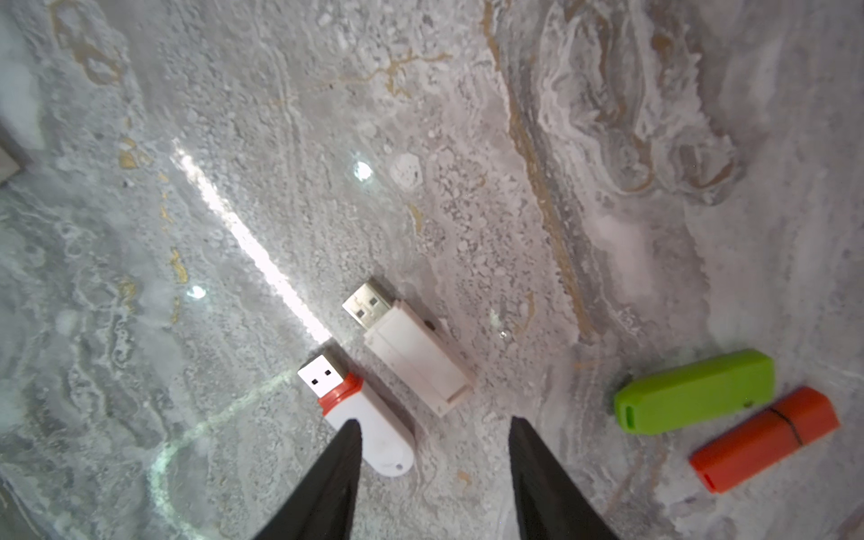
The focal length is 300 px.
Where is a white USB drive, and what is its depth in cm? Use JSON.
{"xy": [349, 400], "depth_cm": 10.8}
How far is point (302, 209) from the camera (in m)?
0.10
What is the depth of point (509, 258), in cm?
10.6
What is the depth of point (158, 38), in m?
0.09
